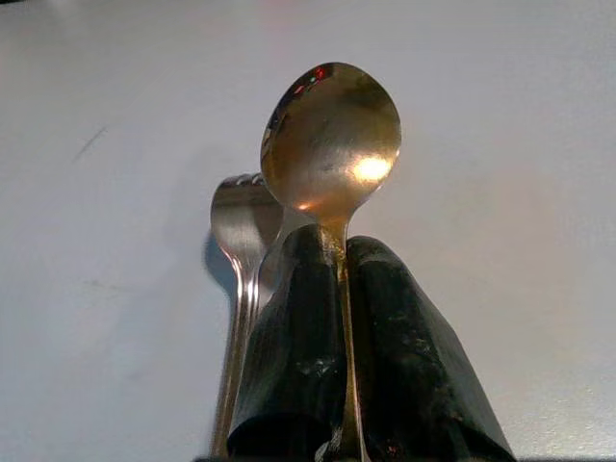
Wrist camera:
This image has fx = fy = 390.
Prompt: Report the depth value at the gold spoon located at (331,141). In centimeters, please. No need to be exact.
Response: roughly 11 cm

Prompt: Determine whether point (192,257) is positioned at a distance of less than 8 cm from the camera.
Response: no

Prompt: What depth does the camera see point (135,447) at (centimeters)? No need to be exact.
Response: roughly 11 cm

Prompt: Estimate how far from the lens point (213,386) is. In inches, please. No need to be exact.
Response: roughly 4 in

